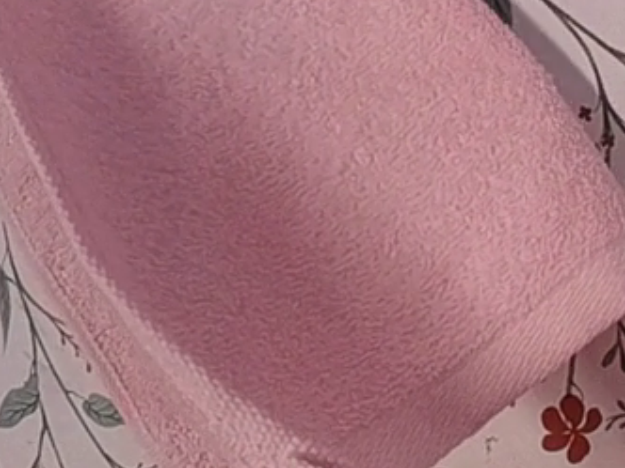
Distance of the surface at x=343, y=303 from camera < 40 centimeters?
yes

Kindly provide the distance between the surface at x=492, y=324 and the surface at x=546, y=155. I need it in cm.
Around 4.5 centimeters.

The surface at x=209, y=47 to the surface at x=341, y=316, how far, in cm?
Around 8.9 centimeters.

hey which is further back, the surface at x=236, y=51 or the surface at x=492, y=324
The surface at x=236, y=51 is deeper.

Between the surface at x=236, y=51 and the surface at x=343, y=303, what's the distance, in cm?
Around 8.0 centimeters.

checking depth order, the surface at x=209, y=47 or the surface at x=546, y=155 nearer the camera?
That would be the surface at x=546, y=155.

Estimate depth: the surface at x=341, y=316. I need it in cm.
Looks like 16.6 centimeters.

